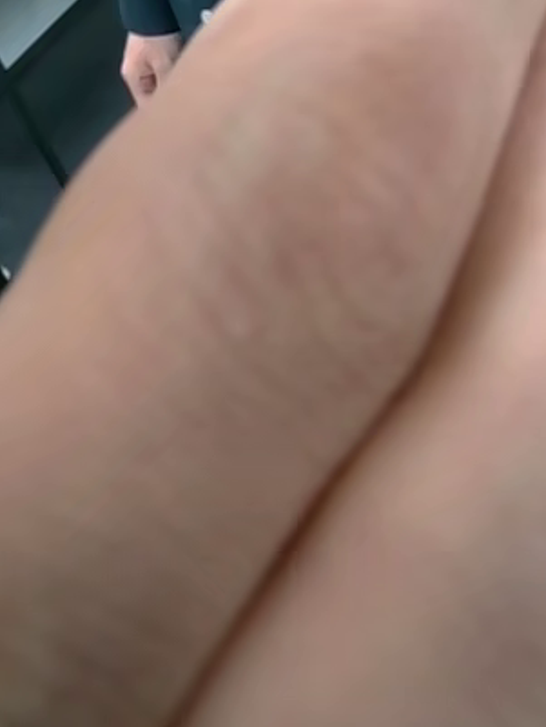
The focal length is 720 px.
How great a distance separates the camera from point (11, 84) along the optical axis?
1.829 meters

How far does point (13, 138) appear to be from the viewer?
2.439 m

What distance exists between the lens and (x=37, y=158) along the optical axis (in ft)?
7.580

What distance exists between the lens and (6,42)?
269.8cm

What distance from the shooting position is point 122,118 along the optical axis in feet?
7.626
